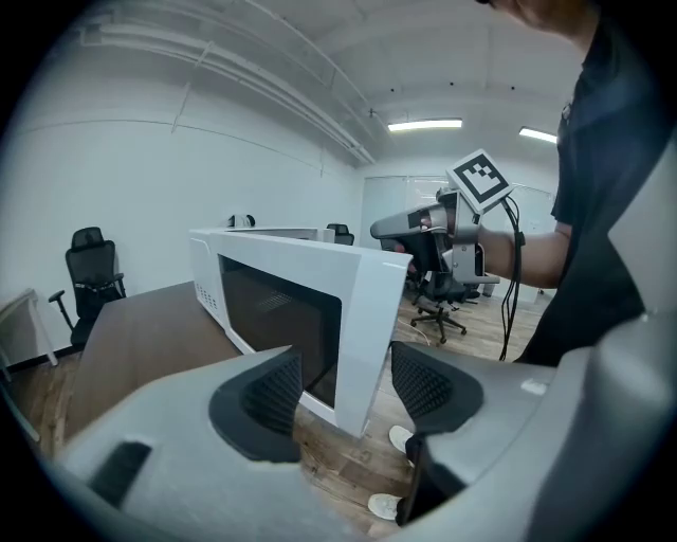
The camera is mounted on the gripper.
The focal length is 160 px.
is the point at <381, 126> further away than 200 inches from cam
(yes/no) No
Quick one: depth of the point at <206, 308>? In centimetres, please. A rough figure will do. 41 centimetres
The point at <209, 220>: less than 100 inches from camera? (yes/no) Yes
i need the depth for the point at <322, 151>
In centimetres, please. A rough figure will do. 272 centimetres
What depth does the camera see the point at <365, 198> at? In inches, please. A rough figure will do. 151 inches
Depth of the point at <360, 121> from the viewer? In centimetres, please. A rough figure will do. 247 centimetres
